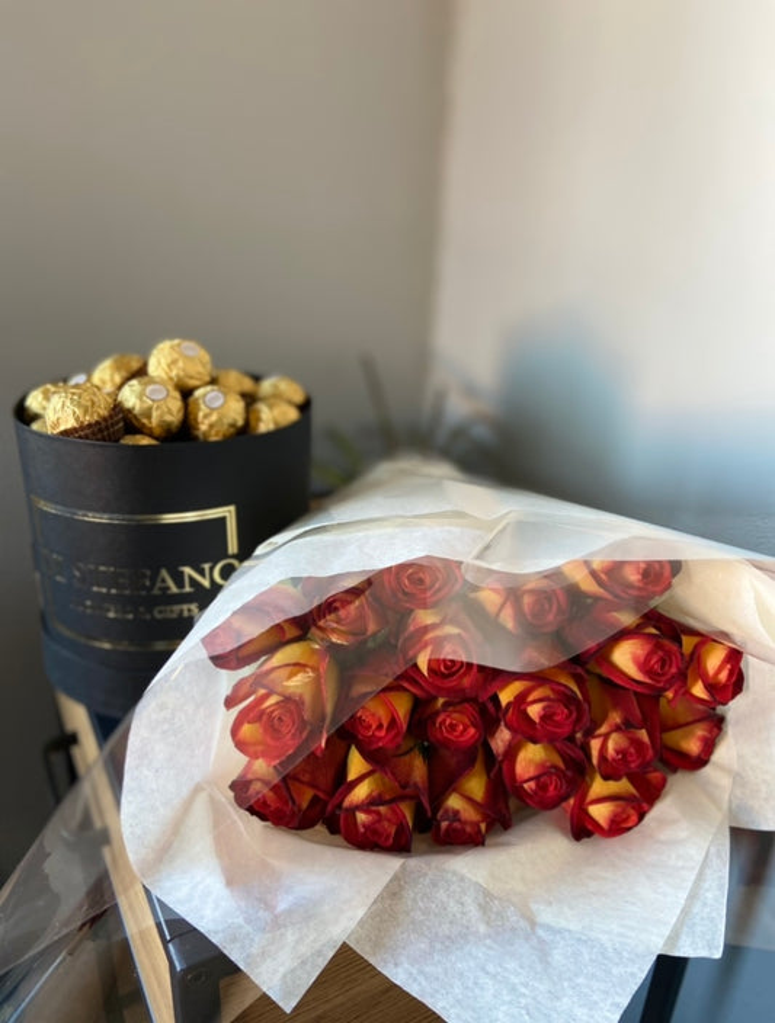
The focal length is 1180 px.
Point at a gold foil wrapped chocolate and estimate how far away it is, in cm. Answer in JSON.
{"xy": [83, 413], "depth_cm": 66.4}
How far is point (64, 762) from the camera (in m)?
0.883
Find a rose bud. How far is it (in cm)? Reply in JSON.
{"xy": [623, 579], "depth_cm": 56.2}
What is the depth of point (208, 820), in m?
0.583
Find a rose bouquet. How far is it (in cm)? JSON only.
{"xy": [466, 702], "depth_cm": 57.8}
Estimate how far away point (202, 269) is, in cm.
93.2
